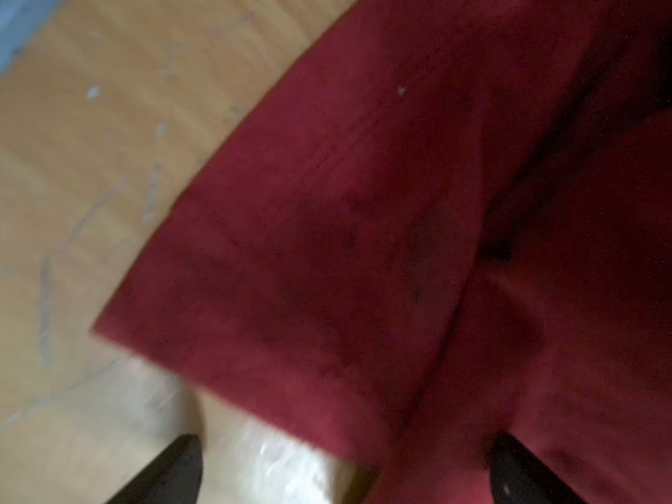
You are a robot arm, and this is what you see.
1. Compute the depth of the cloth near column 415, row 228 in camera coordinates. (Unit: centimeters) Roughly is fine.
10 cm
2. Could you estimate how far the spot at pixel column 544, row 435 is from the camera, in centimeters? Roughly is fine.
9 cm
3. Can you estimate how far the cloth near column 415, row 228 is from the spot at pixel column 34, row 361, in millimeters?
110 mm
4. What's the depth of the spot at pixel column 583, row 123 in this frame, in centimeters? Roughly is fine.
10 cm
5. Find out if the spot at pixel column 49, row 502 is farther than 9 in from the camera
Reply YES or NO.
NO
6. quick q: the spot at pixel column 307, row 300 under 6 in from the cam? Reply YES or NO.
YES
